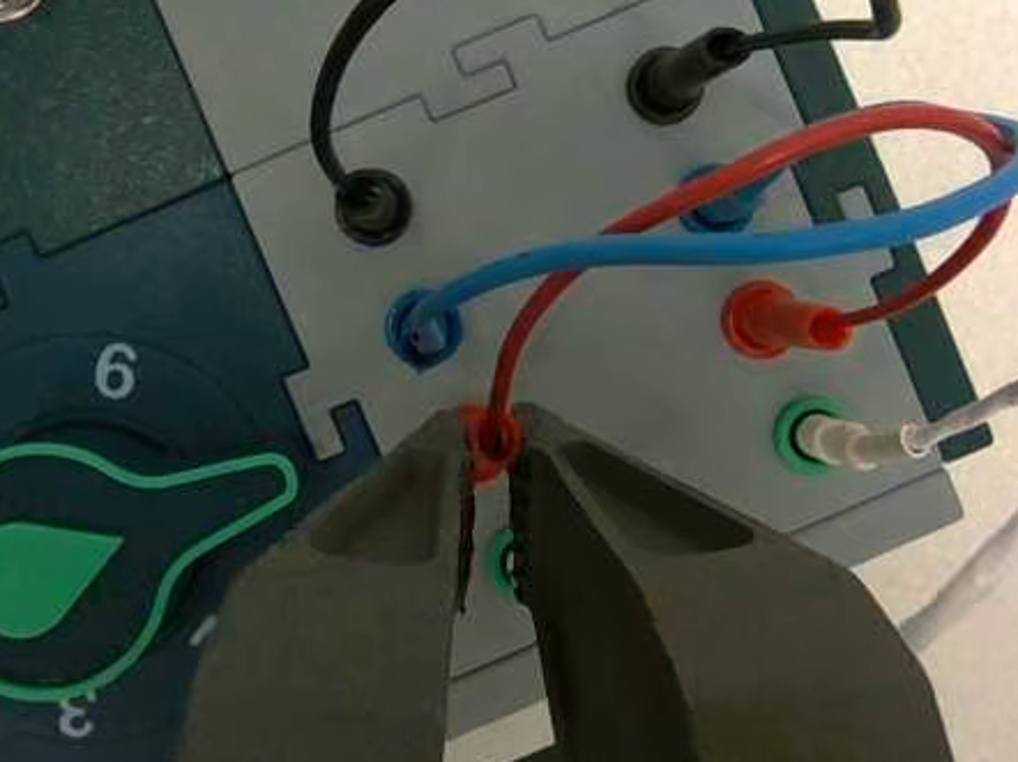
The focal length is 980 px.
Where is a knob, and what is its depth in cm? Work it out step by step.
Position in the image: (67, 555)
Endpoints: (6, 450), (168, 613)
Size in pixels = √((168 - 6)² + (613 - 450)²) = 230 px
Physical size ≈ 3.7 cm
Depth = focal length · physical size / size in pixels = 980 · 3.7 / 230 = 15.8 cm
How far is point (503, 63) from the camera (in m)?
0.18
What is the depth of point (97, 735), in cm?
17.5
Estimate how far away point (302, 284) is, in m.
0.18
